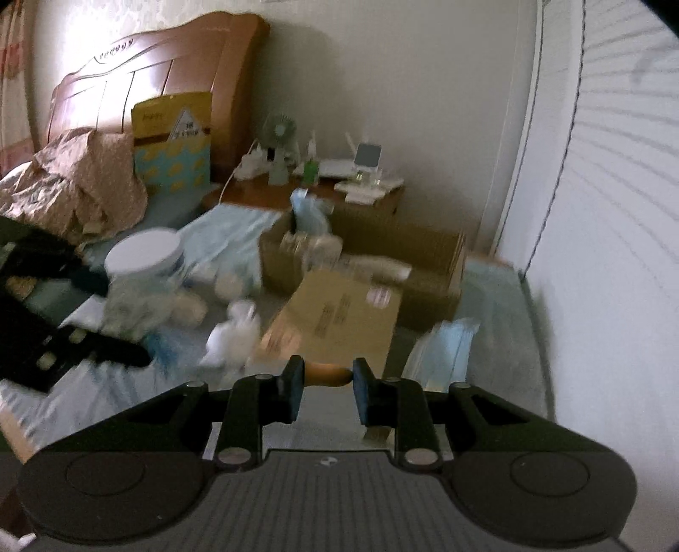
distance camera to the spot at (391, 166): 94.1 centimeters
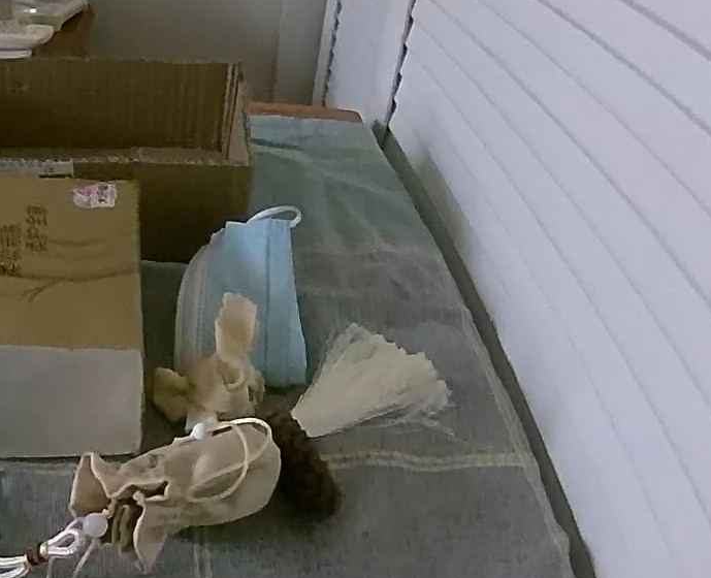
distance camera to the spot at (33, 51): 79.2 centimeters
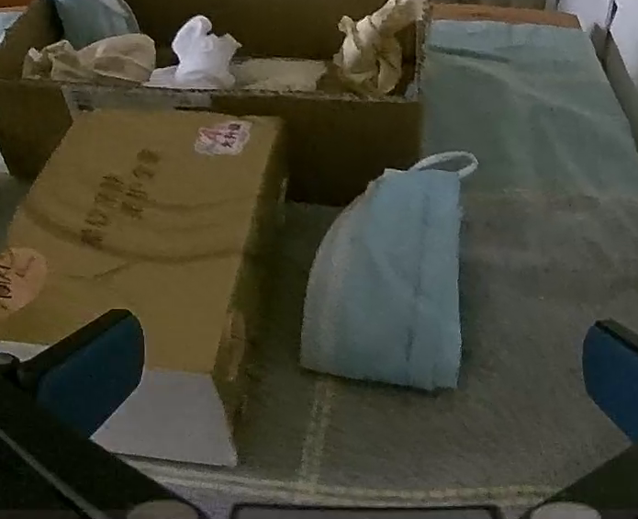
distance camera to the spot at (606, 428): 22.6 centimeters
